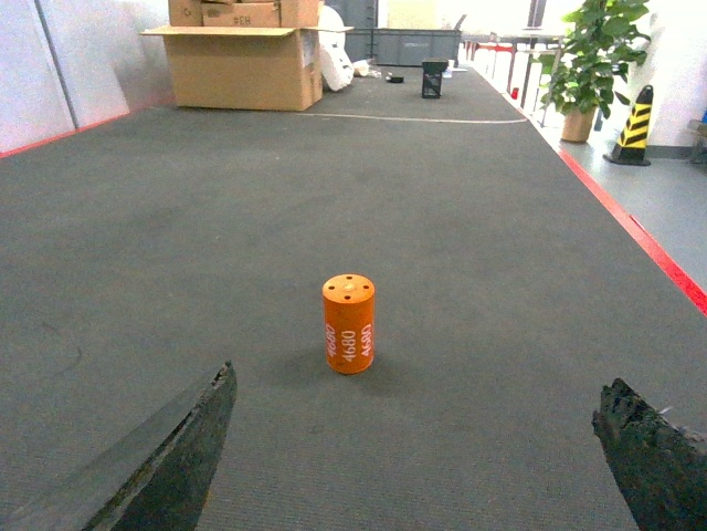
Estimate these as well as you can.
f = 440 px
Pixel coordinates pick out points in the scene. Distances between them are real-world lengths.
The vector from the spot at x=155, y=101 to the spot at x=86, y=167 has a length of 32in.
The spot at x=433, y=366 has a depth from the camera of 16in.
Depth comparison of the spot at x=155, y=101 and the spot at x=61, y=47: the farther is the spot at x=155, y=101.
